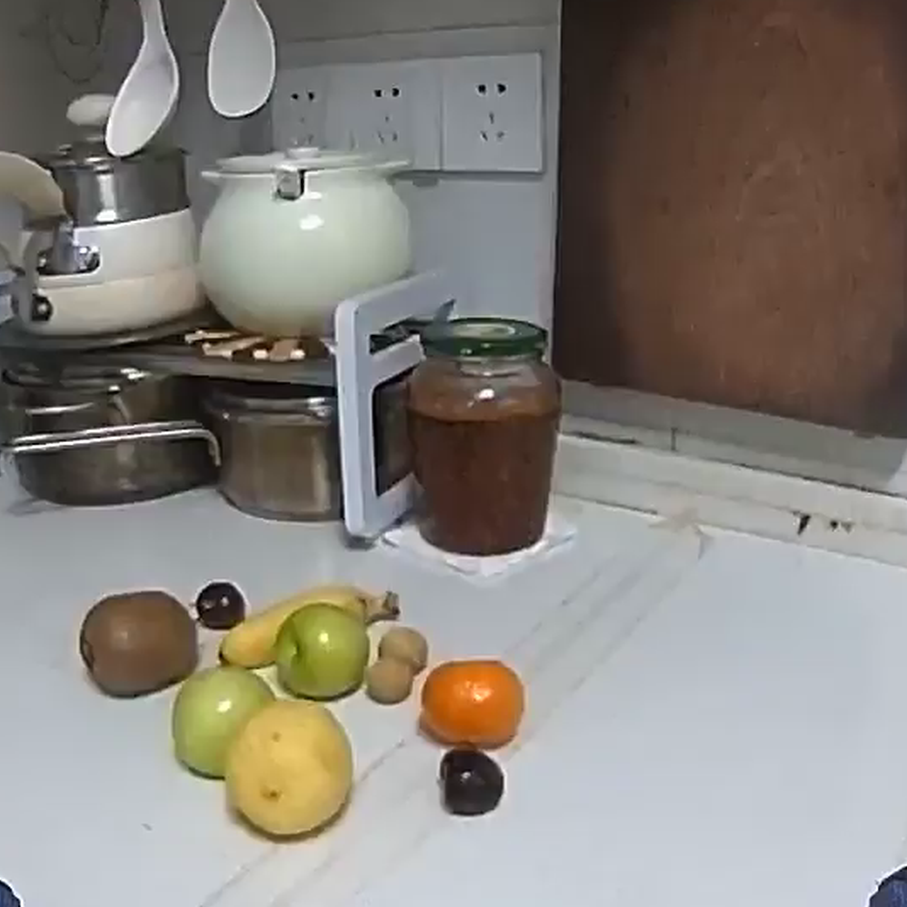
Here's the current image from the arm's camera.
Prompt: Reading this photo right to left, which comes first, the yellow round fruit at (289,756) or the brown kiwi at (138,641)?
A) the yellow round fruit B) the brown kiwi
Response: A) the yellow round fruit

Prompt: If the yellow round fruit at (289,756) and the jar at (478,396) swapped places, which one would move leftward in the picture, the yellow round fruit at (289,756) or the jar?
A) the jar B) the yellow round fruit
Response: A) the jar

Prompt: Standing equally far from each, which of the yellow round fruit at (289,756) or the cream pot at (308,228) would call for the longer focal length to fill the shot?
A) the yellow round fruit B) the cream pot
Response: A) the yellow round fruit

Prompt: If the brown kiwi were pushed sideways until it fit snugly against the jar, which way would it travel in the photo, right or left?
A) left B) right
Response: B) right

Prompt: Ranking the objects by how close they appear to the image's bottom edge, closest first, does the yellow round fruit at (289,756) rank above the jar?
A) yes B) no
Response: A) yes

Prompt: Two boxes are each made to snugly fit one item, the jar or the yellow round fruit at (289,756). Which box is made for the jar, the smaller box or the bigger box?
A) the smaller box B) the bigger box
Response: B) the bigger box

